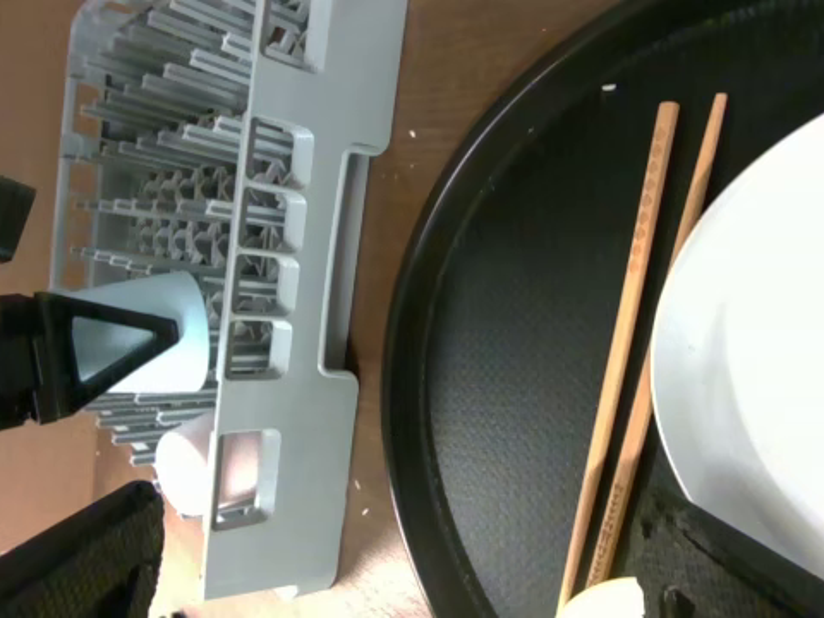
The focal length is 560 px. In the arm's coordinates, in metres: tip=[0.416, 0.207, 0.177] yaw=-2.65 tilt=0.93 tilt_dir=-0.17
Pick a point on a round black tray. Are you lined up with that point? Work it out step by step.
Round black tray: at (508, 285)
Where the gripper would land if lowered vertically: (727, 425)
Gap right in the picture ≈ -0.106 m
Gap up in the picture ≈ 0.065 m
Picture right, in the arm's axes = (cos(yaw), sin(yaw)) = (cos(-2.65), sin(-2.65)) = (-0.882, -0.472)
Picture up, in the arm's axes = (-sin(yaw), cos(yaw)) = (0.472, -0.882)
Move = gap right * picture right + gap up * picture up = -0.106 * (-0.882, -0.472) + 0.065 * (0.472, -0.882) = (0.124, -0.007) m
Target = tip + move = (0.416, 0.207) + (0.124, -0.007) = (0.540, 0.200) m
Length of the move = sqrt(0.124^2 + (-0.007)^2) = 0.124 m
Lined up (within 0.02 m)? 0.124 >= 0.02, so no
